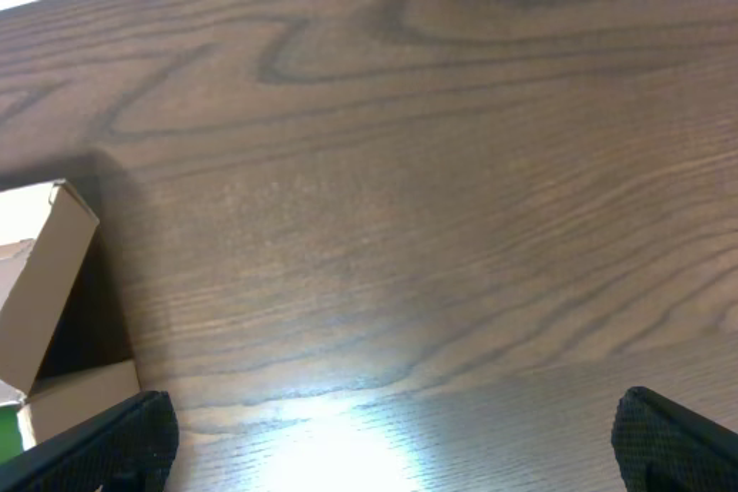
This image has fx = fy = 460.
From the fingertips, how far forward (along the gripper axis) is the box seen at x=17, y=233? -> 22.6cm
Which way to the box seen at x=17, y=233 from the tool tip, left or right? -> Left
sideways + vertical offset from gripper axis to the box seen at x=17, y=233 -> Left 26.5cm, down 4.9cm
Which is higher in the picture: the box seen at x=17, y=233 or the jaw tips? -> The box seen at x=17, y=233
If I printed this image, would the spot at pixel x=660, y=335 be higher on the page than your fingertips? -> Yes
